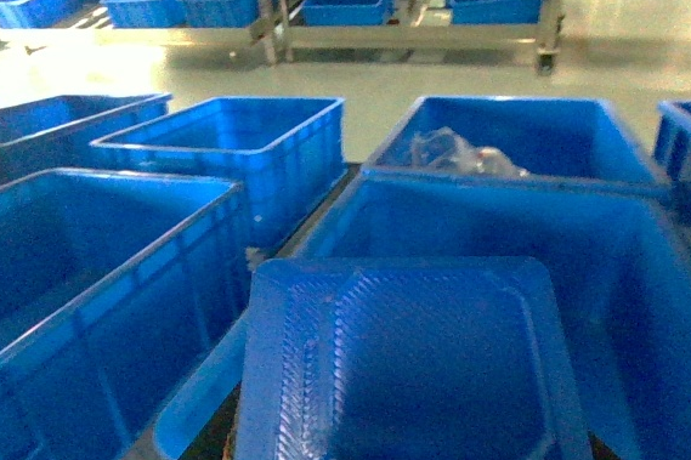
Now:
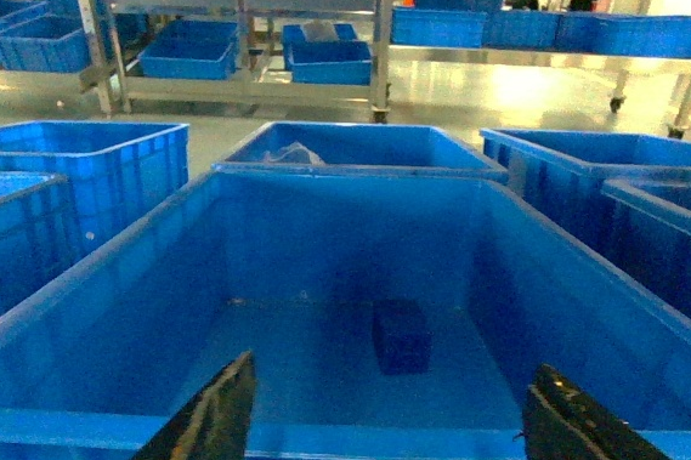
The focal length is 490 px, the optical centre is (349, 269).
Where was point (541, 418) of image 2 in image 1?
on the gripper
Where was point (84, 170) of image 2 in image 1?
[255, 164]
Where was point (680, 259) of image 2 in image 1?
out of view
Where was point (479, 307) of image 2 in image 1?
[616, 329]
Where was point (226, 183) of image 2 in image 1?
[374, 190]
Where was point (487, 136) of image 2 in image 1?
[666, 113]
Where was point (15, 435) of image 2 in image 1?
out of view
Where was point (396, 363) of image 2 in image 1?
hidden
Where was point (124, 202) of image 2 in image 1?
[286, 186]
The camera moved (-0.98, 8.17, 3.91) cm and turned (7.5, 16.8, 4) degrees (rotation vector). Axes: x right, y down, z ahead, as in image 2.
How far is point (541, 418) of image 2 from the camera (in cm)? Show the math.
In image 1: it moves with the camera, so can't triangulate
Estimated depth ~ 9.1 cm
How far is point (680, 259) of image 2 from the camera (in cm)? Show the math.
In image 1: out of view, so can't triangulate
Estimated depth ~ 43.0 cm
